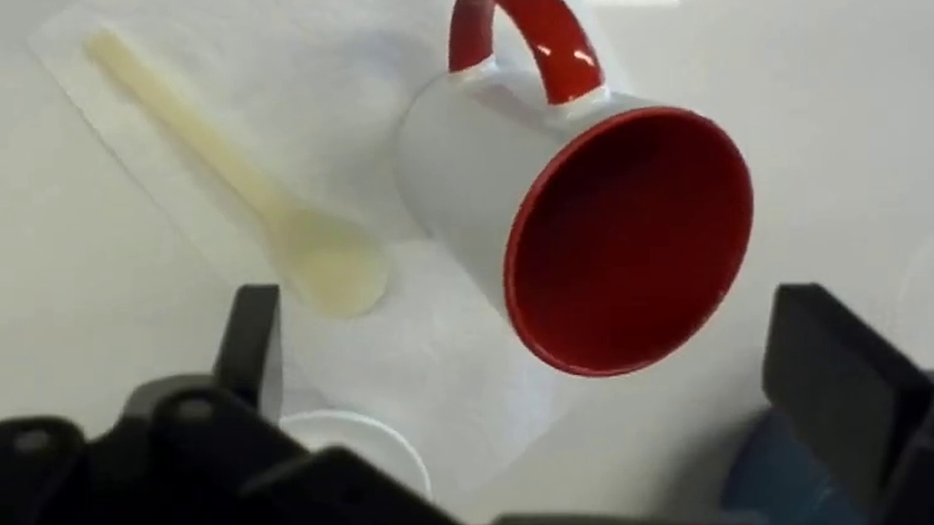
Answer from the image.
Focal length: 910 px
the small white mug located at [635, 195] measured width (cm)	7.3
